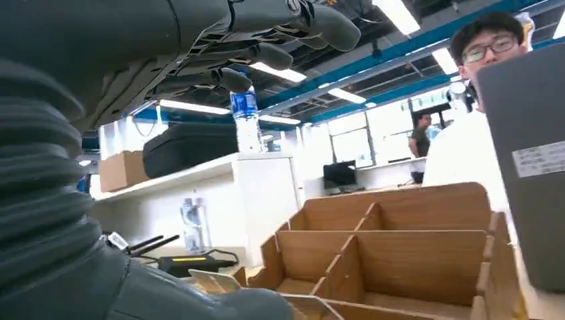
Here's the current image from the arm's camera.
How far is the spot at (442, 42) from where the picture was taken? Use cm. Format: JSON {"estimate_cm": 322.5}
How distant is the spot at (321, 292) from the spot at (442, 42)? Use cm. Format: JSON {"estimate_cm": 377.6}
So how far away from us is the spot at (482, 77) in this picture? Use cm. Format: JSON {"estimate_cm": 28.4}
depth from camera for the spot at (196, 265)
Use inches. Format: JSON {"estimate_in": 21.6}
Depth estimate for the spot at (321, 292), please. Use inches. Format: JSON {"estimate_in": 8.1}
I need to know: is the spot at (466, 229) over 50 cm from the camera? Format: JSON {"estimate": false}
